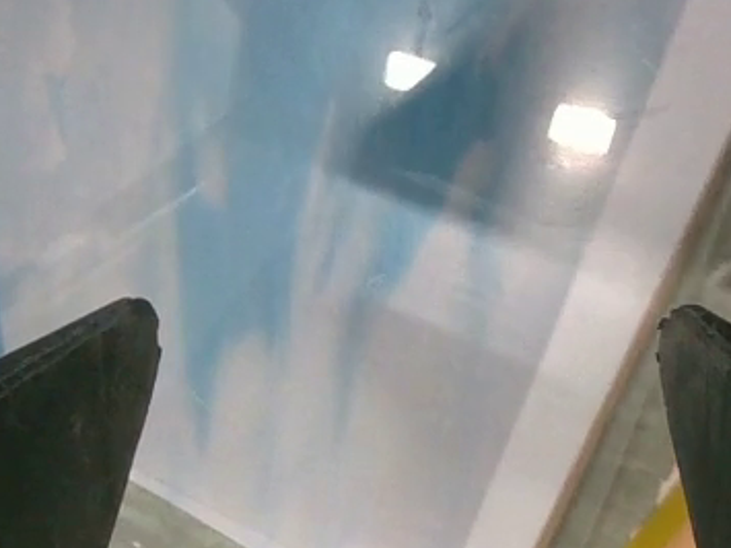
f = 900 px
Q: Does pixel <40, 396> fall at a range of less than 59 mm from the camera? Yes or no?
A: no
Q: Does pixel <592, 33> fall at a range of less than 340 mm from the camera? Yes or no?
A: yes
Q: Does pixel <423, 272> fall at a range of less than 80 mm from the camera? Yes or no?
A: no
